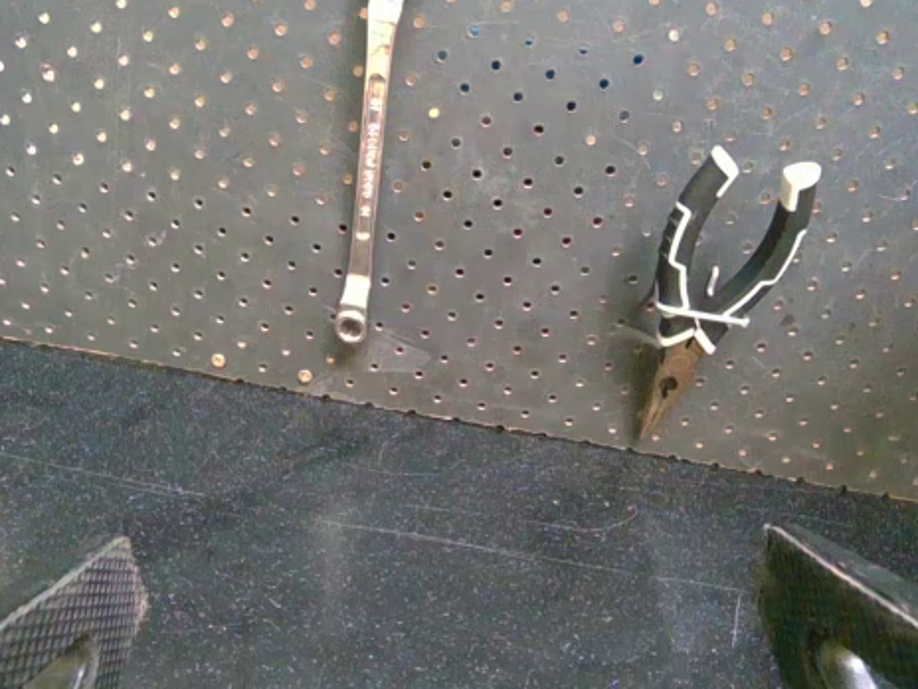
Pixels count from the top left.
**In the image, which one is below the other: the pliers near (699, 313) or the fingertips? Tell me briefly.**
The fingertips appear below the pliers near (699, 313) in the image.

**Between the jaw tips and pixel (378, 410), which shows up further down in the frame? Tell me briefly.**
The jaw tips are further down in the frame.

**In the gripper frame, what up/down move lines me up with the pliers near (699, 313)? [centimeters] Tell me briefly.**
Shift 5.2 centimetres down.

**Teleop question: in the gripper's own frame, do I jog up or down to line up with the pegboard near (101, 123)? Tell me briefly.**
Move the gripper up.

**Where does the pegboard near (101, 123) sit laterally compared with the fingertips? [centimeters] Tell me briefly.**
Approximately 18.7 centimetres left.

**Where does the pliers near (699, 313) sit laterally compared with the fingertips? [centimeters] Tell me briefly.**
Approximately 11.2 centimetres right.

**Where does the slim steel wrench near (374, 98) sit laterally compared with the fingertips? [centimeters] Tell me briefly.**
Approximately 4.4 centimetres left.

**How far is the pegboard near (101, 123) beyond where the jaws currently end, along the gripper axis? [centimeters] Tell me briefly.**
I'd say 25.7 centimetres.

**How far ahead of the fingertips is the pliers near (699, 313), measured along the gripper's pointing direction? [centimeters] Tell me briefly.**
Estimated 21.1 centimetres.

